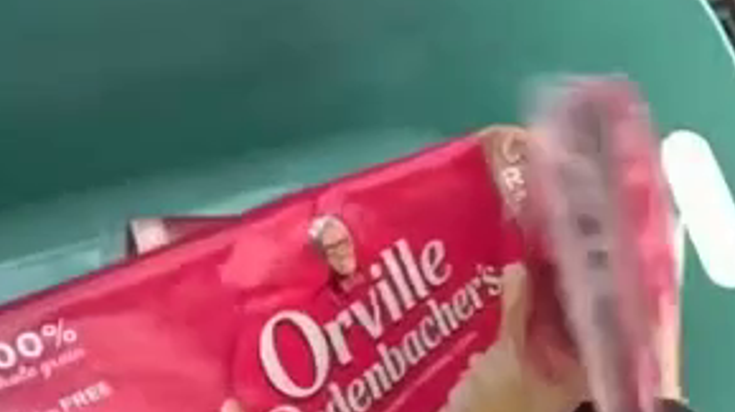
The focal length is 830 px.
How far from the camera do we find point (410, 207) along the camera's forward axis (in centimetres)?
16.5

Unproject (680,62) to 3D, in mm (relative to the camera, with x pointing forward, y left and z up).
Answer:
(277, -108, 51)

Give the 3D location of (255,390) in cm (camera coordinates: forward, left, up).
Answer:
(15.0, 1.9, -3.3)

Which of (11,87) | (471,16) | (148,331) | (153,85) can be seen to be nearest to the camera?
(148,331)

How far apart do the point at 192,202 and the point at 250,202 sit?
0.019 meters

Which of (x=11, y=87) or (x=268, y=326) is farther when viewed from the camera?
(x=11, y=87)

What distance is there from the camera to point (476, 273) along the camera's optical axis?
6.49 inches

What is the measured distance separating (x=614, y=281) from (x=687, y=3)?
211 millimetres

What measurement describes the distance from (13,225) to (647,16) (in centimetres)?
19.8

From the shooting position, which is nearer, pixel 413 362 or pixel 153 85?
pixel 413 362

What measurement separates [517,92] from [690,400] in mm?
130

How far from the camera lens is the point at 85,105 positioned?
203mm

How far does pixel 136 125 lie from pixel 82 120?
0.020m

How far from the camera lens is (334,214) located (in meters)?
0.160

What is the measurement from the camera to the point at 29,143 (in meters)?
0.207

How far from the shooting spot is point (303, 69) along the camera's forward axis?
24.3 cm

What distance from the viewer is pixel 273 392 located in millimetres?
150

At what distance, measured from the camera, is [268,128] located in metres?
0.268

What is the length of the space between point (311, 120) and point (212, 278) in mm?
135

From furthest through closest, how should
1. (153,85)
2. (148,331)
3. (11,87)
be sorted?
(153,85), (11,87), (148,331)

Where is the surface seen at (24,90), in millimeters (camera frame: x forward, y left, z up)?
(184, 66, 22)

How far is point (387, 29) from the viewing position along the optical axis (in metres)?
0.248
